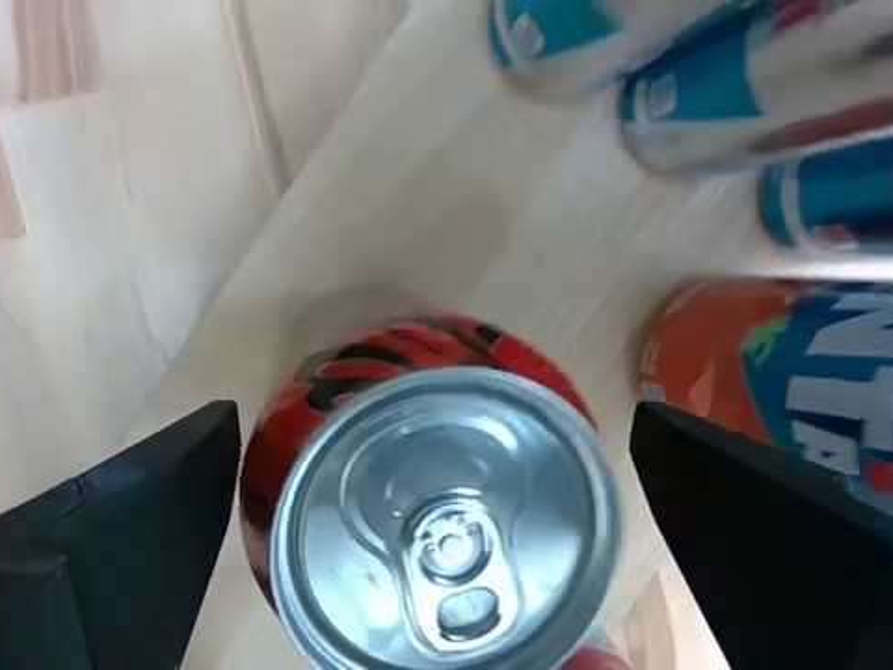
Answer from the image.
Tell me which way, left or right, the TCP should go for the orange can near <810, 373>. -> Right
how much do i slide the jaws over and up or down so they're lined up on the red can near <443, 522>
No need to be exact. -> Left by 3 mm; down by 2 mm
i need the depth for the orange can near <810, 373>
No need to be exact. -> 142 mm
